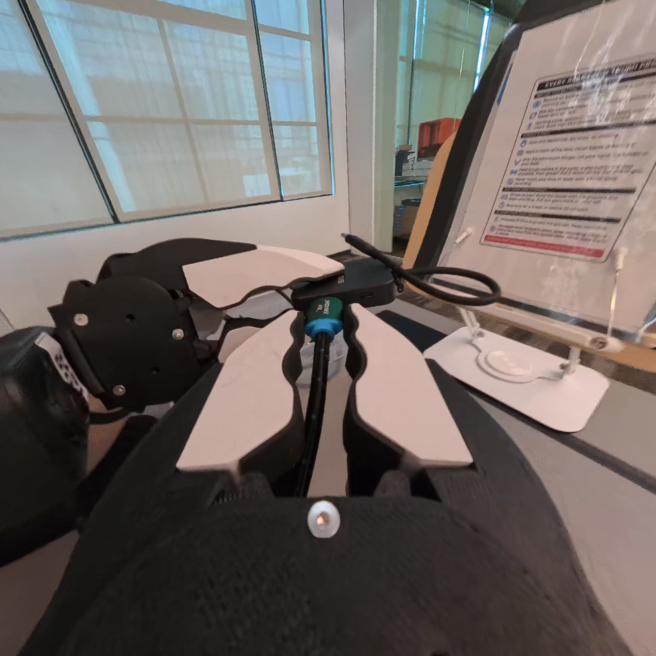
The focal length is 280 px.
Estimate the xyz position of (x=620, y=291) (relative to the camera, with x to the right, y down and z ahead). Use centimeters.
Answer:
(28.1, -3.5, 26.4)

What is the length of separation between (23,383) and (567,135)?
45.4 centimetres

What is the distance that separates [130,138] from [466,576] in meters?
3.013

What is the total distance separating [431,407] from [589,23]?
0.440m

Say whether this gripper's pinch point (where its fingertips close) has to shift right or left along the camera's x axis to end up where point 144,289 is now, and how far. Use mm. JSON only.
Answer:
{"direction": "left", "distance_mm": 92}

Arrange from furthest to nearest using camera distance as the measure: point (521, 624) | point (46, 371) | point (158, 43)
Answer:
point (158, 43) > point (46, 371) > point (521, 624)

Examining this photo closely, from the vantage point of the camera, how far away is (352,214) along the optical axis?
3541 mm

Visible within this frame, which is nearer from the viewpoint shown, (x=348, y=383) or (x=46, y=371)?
(x=46, y=371)

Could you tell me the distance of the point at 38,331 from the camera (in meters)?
0.124

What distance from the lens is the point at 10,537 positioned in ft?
0.876

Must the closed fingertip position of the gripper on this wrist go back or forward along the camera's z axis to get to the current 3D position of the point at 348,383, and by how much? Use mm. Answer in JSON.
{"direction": "forward", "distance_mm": 301}

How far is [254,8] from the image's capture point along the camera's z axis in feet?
7.639

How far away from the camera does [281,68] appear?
2596 millimetres

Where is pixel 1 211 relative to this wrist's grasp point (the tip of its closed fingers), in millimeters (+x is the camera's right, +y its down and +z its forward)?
(-2202, -779, 1714)

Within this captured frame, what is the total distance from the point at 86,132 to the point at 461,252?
111.05 inches

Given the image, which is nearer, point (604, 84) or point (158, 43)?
point (604, 84)

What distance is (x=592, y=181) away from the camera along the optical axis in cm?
27.8

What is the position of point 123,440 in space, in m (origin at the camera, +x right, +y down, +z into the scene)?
(-0.265, 0.145, 0.356)

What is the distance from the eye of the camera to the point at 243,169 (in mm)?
2705

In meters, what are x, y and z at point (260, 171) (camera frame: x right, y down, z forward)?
(-0.687, -1.597, 2.800)

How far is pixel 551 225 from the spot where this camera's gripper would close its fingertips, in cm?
31.4

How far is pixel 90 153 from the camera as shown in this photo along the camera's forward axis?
202.7cm

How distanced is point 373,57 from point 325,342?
3.593 meters

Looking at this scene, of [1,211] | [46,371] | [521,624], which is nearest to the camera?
[521,624]

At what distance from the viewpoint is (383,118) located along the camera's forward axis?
119.99 inches

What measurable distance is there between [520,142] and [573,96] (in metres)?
0.052

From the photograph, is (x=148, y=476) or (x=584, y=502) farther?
(x=584, y=502)
